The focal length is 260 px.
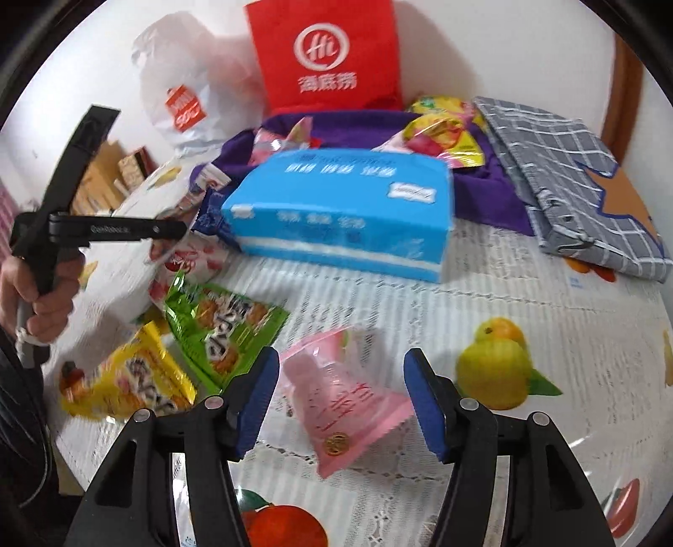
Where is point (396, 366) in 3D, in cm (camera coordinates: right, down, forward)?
(3.1, 4.5, 14.0)

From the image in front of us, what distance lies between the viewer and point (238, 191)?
0.17m

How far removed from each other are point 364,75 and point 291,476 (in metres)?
0.46

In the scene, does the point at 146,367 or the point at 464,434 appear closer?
the point at 464,434

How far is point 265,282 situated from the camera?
0.19 meters

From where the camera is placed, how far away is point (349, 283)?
0.18 metres

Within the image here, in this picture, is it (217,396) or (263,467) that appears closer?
(217,396)

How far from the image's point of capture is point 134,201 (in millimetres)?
346

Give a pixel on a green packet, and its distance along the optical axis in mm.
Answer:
(223, 324), 139 mm

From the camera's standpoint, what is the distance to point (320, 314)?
168 mm

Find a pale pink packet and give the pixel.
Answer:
(337, 404)

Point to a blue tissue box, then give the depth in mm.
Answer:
[337,215], 145 mm

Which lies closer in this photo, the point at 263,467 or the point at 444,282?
the point at 263,467

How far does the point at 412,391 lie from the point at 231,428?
71mm

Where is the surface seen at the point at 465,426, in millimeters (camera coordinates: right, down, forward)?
(39, 44, 66)

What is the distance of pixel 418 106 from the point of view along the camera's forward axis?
1.060 ft

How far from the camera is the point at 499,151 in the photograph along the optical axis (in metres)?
0.27

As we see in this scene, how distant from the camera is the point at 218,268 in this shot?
19.6 cm

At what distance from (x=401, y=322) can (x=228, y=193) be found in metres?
0.18

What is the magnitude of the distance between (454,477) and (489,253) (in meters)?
0.18

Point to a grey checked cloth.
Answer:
(568,177)
